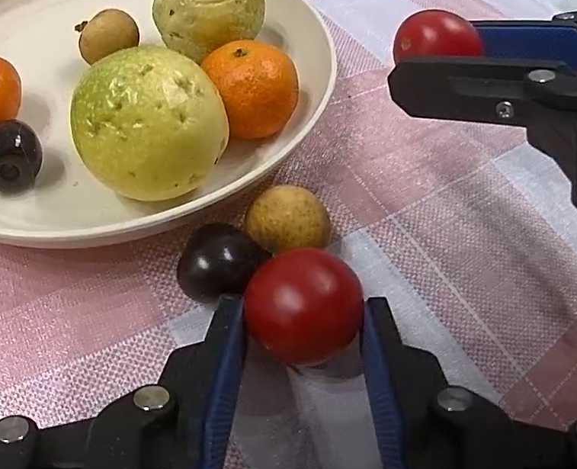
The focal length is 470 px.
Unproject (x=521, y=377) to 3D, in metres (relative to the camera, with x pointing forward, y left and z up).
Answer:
(0.138, -0.077, -0.049)

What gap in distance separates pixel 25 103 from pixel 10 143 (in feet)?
0.164

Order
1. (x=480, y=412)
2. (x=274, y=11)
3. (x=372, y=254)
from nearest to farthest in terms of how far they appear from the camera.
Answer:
1. (x=480, y=412)
2. (x=372, y=254)
3. (x=274, y=11)

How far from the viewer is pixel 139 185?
0.132 metres

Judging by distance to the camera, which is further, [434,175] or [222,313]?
[434,175]

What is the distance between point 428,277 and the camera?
157 millimetres

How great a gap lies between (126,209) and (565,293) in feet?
0.545

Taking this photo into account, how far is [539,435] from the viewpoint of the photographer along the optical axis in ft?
0.237

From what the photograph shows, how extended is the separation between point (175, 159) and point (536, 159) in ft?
0.555

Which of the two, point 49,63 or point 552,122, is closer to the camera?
point 552,122

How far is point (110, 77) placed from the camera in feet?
0.397

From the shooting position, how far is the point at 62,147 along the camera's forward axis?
16.4cm

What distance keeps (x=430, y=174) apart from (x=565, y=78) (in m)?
0.093

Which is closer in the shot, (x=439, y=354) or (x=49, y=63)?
(x=439, y=354)

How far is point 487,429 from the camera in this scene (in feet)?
0.232

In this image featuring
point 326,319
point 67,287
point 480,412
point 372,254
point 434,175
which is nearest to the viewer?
point 480,412

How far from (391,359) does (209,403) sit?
0.040m

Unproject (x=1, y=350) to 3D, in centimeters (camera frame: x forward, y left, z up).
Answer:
(12.1, 8.7, -3.7)

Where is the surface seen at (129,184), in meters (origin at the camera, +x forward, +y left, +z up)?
(0.131, 0.047, 0.014)

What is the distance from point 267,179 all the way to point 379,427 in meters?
0.104

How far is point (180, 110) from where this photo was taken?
125 millimetres

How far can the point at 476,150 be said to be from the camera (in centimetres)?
19.8

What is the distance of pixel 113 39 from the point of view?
0.575 feet
